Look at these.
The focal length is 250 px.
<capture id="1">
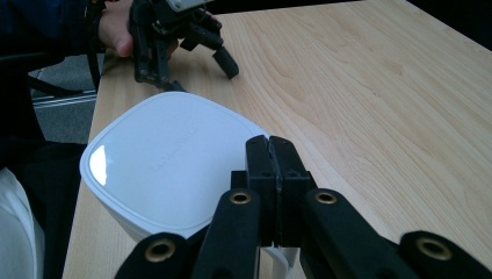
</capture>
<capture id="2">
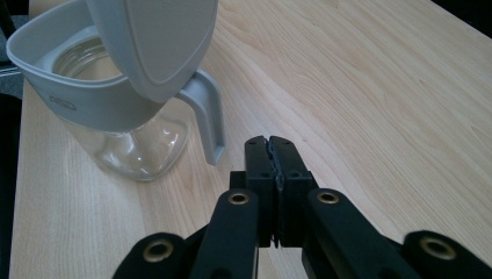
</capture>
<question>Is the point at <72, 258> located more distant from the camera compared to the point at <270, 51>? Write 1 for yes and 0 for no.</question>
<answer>0</answer>
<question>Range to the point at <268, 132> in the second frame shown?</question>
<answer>Roughly 243mm</answer>
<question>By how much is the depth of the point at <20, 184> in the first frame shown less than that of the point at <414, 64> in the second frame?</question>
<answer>69mm</answer>
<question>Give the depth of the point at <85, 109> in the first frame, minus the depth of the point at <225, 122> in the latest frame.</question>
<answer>922mm</answer>
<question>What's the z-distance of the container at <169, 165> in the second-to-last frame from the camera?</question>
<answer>Roughly 110mm</answer>
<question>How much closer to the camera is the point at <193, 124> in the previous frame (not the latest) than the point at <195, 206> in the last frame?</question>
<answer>65mm</answer>
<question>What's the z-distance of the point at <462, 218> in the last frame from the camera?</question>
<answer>Roughly 209mm</answer>
